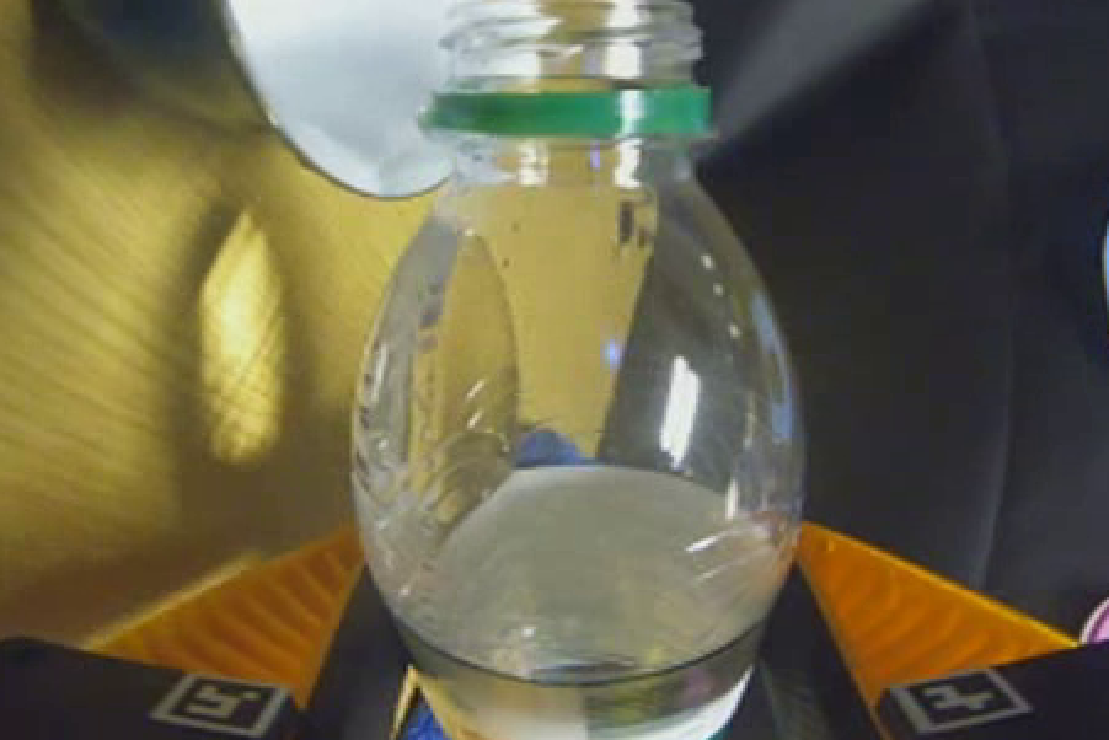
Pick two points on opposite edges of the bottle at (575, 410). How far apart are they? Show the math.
True span ≈ 5.8 cm
Endpoints: (355, 410), (797, 410)
Span in the image = 797 − 355 = 442 px
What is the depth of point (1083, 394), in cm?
50.0
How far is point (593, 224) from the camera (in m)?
0.094
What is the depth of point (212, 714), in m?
0.072
